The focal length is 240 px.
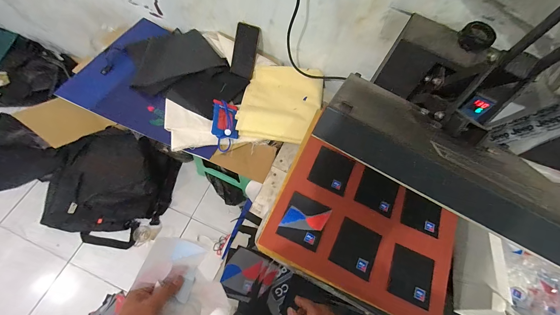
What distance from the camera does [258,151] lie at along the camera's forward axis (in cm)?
73.3

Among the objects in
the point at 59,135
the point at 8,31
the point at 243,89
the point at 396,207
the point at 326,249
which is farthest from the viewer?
the point at 8,31

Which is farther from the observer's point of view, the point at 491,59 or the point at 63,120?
the point at 63,120

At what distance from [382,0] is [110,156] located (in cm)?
130.0

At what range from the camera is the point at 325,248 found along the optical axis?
506 mm

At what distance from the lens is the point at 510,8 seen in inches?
18.01

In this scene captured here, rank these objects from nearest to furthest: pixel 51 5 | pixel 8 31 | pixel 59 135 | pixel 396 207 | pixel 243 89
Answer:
pixel 396 207, pixel 243 89, pixel 51 5, pixel 59 135, pixel 8 31

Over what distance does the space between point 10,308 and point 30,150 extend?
2.497 feet

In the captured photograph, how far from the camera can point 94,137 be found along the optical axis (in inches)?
47.73

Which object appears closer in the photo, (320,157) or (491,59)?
(491,59)

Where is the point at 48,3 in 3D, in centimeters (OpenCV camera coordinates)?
(-108.9, -72.5, 114.3)

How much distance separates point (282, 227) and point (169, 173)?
3.226ft

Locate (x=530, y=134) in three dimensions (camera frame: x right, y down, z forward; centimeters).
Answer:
(60.7, -5.6, 58.8)

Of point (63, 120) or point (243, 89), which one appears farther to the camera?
point (63, 120)

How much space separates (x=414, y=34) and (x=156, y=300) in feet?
2.29

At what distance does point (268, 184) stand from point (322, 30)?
1.530ft

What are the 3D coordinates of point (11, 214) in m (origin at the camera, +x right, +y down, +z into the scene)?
(-1.290, 0.273, 1.165)

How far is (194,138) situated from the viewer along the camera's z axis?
0.71 meters

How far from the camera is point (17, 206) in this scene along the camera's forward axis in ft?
3.88

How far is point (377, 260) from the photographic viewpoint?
50.4 cm

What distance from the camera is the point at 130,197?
117.8 cm

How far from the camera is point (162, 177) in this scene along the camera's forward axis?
1266mm

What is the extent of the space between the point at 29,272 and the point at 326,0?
174.7cm
